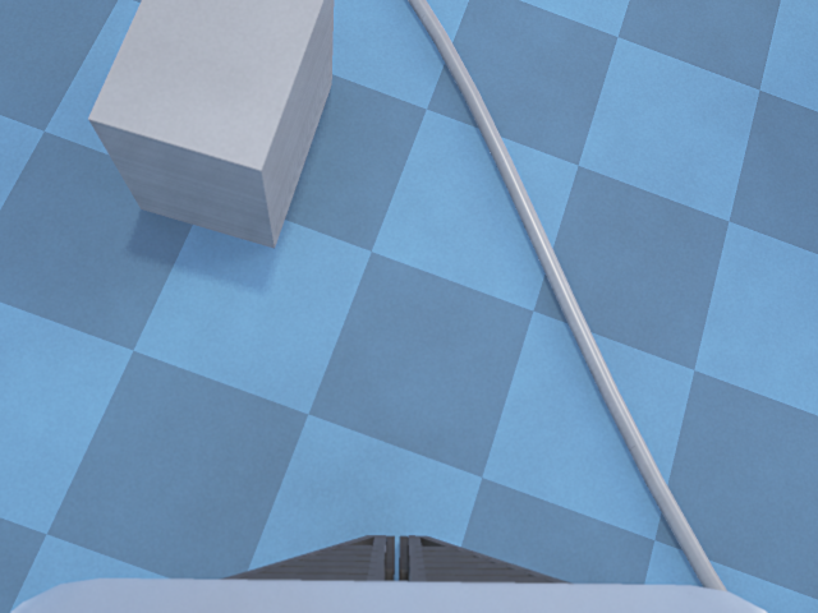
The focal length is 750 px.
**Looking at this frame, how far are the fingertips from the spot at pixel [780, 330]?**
10.9 cm

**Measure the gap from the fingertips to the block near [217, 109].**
9.6 cm

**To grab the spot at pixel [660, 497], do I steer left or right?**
right

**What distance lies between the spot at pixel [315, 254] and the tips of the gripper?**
7.0 cm

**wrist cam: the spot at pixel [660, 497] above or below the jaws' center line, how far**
up 0.9 cm

